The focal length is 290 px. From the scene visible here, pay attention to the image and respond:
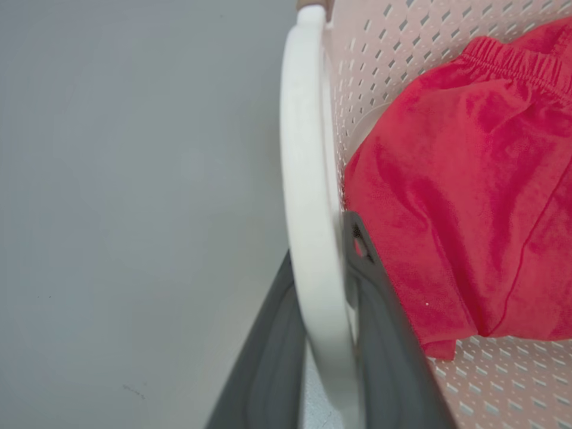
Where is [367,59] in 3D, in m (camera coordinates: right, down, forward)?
(0.045, -0.086, 0.152)

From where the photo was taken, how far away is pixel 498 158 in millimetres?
166

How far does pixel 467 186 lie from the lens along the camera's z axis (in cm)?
16.6

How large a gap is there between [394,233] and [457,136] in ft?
0.234

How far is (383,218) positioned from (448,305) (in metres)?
0.067

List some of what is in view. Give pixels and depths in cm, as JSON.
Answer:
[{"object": "red garment", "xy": [525, 197], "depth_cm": 16.0}]

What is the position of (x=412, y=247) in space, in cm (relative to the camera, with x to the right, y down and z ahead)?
(8.0, 2.1, 17.7)

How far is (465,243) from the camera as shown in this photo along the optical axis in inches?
6.49

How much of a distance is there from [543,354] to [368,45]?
0.223 meters

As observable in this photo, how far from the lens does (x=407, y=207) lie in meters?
0.176

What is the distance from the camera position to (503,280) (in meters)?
0.160

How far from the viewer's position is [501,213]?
16.5 cm

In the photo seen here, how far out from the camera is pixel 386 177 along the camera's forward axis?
179 millimetres

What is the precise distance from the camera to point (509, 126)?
16.4cm
